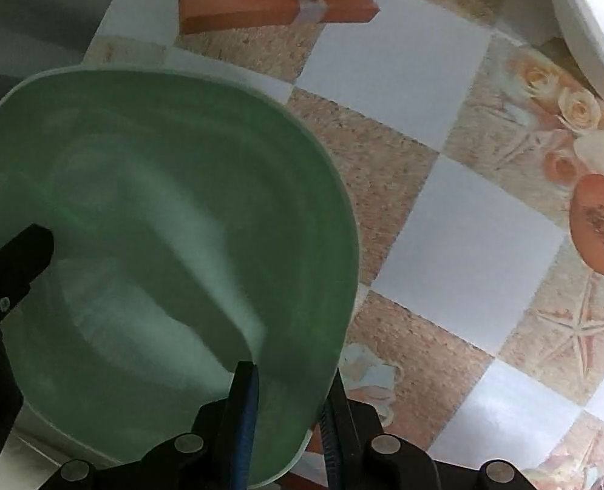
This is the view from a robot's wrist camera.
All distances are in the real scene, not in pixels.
- est. distance the point at column 300, row 387 to the point at column 175, row 343: 4.7 cm.
- sensor-to-point at column 14, row 234 distance: 11.4 cm.
- camera-to-point at column 447, row 145 distance: 11.2 cm.
- the point at column 175, row 343 distance from lens: 12.2 cm.
- direct distance the point at column 575, row 102–the point at column 447, row 145: 5.4 cm.
- closer to camera (the point at column 111, row 23 vs the point at column 575, row 102): The point at column 575, row 102.
